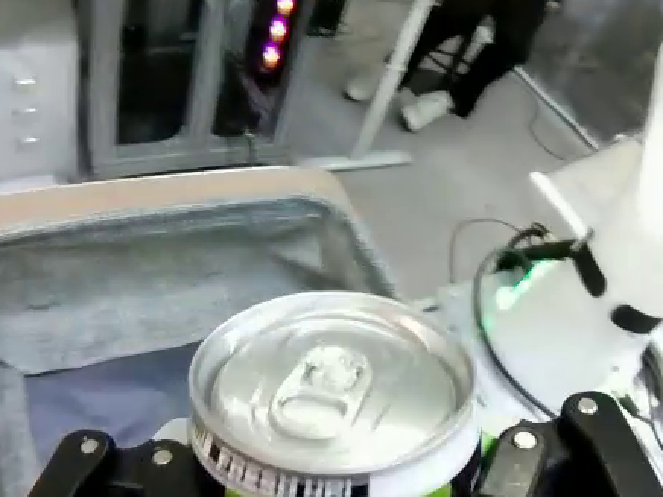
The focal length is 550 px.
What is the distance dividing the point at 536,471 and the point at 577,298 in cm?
39.6

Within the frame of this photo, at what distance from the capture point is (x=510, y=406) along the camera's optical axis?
51.5cm

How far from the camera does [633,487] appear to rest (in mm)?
86

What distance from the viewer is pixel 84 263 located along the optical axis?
0.28 m

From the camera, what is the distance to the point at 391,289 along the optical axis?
0.928ft

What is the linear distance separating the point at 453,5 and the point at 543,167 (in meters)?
0.83

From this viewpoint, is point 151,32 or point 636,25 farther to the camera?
point 636,25

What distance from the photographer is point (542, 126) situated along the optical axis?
2.56 m

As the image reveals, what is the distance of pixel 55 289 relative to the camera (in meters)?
0.28

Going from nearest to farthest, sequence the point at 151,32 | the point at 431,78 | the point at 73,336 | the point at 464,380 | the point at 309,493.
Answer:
the point at 309,493
the point at 464,380
the point at 73,336
the point at 151,32
the point at 431,78

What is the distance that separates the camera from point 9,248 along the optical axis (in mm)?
241

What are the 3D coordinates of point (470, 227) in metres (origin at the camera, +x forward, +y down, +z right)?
(1.875, -0.072, 0.483)

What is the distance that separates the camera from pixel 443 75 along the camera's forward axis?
2233 mm

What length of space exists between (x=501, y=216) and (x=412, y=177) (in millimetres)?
362

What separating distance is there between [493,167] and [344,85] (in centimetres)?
70.6

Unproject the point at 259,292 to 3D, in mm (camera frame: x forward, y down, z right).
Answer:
(342, 28, -45)

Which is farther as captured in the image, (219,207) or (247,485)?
(219,207)

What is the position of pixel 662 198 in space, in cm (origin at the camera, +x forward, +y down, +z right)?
(37.8, -3.7, 25.9)

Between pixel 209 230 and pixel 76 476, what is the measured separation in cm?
21.2

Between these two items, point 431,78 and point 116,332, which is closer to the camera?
point 116,332

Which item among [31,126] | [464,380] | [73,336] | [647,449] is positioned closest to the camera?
[464,380]

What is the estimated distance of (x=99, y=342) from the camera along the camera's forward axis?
0.29 meters

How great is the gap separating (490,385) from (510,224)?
154.2cm
